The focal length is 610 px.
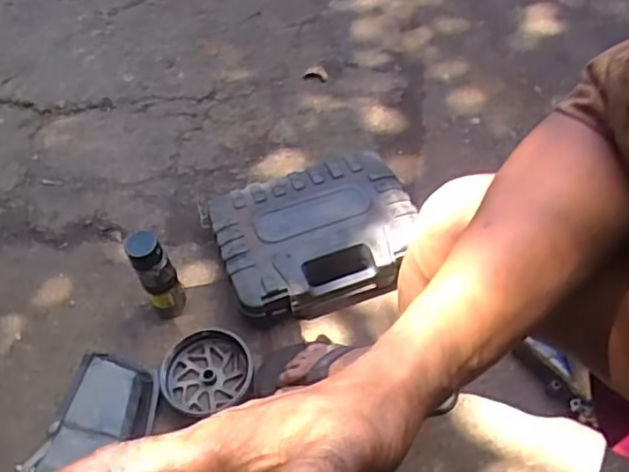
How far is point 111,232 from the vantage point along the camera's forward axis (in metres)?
1.117

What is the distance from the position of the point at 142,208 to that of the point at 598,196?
94.3 centimetres

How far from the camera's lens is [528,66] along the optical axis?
1260 millimetres

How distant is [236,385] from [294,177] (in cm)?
36.8

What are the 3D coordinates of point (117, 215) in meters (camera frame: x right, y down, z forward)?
(-0.367, -0.039, 1.135)

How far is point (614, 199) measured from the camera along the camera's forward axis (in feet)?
1.123

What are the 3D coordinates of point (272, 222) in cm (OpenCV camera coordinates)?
(-6.9, -2.2, 99.9)

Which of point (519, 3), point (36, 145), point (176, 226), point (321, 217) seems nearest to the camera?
point (321, 217)

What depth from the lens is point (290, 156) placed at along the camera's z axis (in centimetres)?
118.5

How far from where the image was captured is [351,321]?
97.7 centimetres

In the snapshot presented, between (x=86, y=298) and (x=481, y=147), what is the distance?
0.778m

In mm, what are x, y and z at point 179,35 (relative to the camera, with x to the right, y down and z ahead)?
(-316, -469, 1425)

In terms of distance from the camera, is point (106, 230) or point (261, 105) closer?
point (106, 230)

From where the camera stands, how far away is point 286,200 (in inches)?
40.60

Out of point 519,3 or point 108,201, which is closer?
point 108,201

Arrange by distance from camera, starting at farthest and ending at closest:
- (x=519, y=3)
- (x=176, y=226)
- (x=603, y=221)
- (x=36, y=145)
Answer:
(x=519, y=3) → (x=36, y=145) → (x=176, y=226) → (x=603, y=221)

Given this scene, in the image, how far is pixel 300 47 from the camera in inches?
53.94

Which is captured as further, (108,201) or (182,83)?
(182,83)

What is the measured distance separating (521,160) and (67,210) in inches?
39.31

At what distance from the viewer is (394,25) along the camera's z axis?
139.9cm

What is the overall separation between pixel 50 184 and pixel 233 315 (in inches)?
19.71

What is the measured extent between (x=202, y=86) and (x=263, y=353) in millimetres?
670

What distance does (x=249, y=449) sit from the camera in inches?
8.95
